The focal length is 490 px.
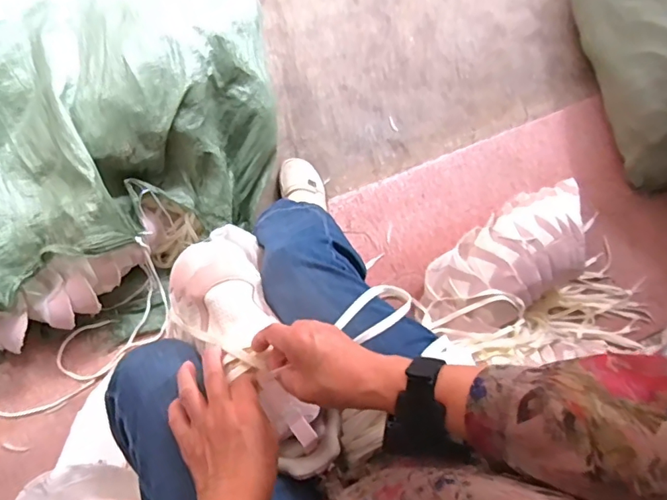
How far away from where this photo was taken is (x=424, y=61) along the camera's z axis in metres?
1.172

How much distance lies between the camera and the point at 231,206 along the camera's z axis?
0.904 metres

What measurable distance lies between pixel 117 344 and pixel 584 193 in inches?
39.54

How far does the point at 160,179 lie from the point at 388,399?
2.057ft

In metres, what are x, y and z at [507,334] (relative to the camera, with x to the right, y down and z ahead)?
(0.299, 0.145, 0.857)

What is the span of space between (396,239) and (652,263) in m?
0.542

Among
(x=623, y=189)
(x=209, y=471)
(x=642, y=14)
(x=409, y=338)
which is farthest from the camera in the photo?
(x=623, y=189)

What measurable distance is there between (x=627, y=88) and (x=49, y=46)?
107.7 cm

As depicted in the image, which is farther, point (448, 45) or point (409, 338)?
point (448, 45)

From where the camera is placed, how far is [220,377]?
42.6 centimetres

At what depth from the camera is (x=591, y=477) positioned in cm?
29.4

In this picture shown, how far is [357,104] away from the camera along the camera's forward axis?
111.4cm

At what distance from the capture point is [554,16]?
1.250 metres

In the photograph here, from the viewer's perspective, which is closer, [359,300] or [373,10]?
[359,300]

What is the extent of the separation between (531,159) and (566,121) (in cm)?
13.7

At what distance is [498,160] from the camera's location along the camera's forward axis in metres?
1.082

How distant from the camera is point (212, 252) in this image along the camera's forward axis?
54.3cm

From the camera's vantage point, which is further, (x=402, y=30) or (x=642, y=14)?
(x=402, y=30)

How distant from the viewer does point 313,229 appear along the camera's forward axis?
618 mm

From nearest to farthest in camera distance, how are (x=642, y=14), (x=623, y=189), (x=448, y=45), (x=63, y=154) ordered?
(x=63, y=154), (x=642, y=14), (x=623, y=189), (x=448, y=45)

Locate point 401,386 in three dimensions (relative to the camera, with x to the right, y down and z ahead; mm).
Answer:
(50, 101, 365)

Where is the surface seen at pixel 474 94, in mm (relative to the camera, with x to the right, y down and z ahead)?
(329, -362, 1164)

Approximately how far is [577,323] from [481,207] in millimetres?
294
